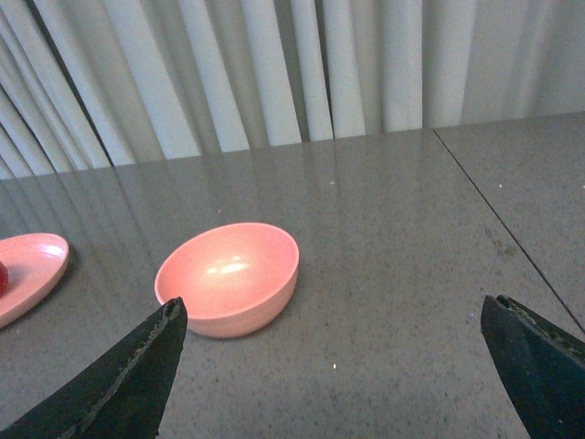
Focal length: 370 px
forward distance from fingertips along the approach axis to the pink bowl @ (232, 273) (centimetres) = 24
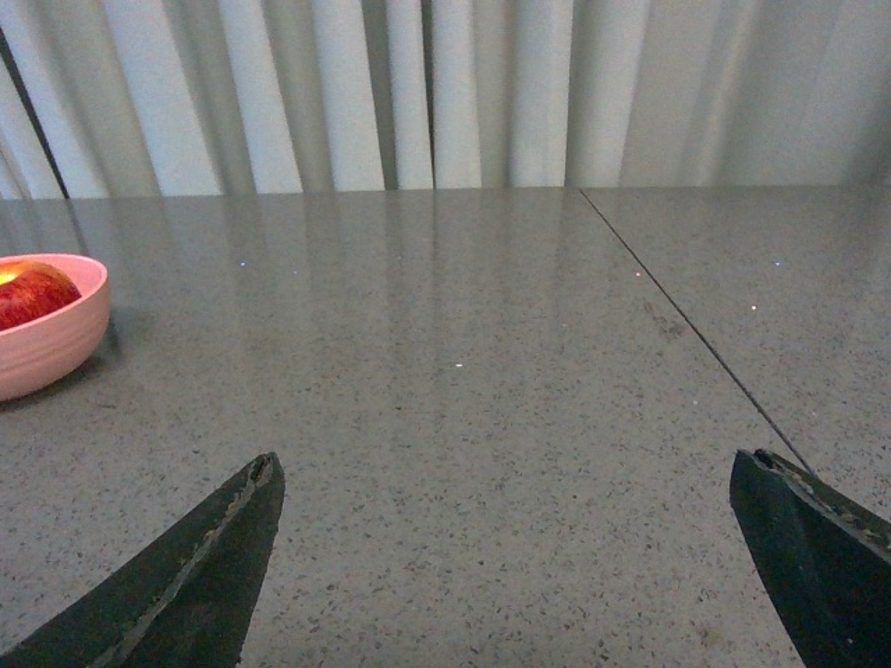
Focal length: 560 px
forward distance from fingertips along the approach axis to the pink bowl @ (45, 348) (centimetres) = 18
